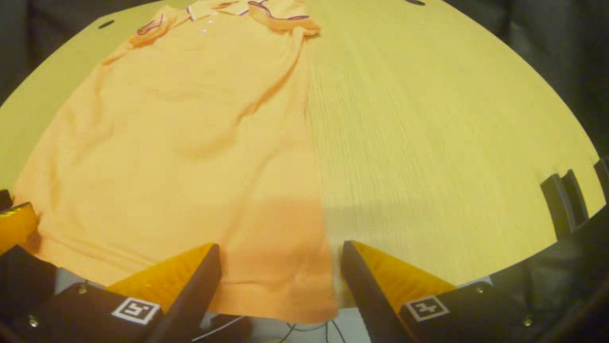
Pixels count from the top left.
The camera sees pixel [175, 105] at a depth of 22.7 cm.
The camera sees the table at pixel [447, 118] at a depth of 22.8 cm.
The camera sees pixel [180, 262] at a depth of 11.7 cm.
The camera sees the shirt at pixel [192, 134] at a depth of 20.7 cm.
The camera sees pixel [291, 279] at a depth of 14.8 cm.
The camera sees pixel [308, 113] at a depth of 22.7 cm.
The direct distance between the shirt at pixel [192, 134] and the table at pixel [447, 118] works out to 25.1 cm.
Along the camera's viewing axis, pixel [142, 140] is 20.0 cm out.
